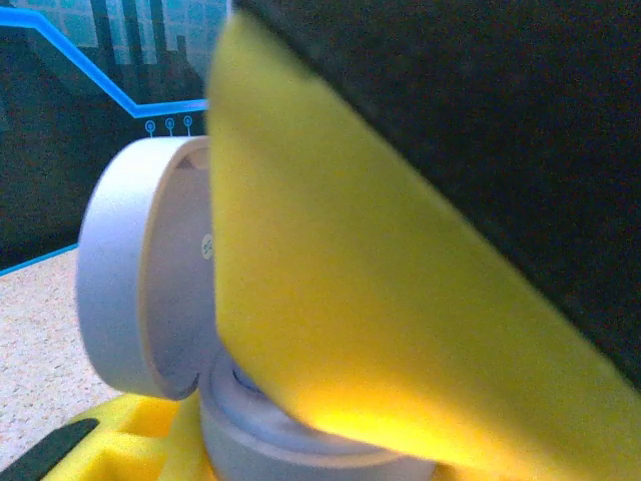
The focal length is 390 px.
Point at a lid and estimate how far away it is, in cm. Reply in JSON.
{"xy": [145, 263], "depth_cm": 4.5}
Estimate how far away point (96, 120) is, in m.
0.511
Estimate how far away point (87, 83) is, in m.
0.489
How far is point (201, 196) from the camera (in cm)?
7.5
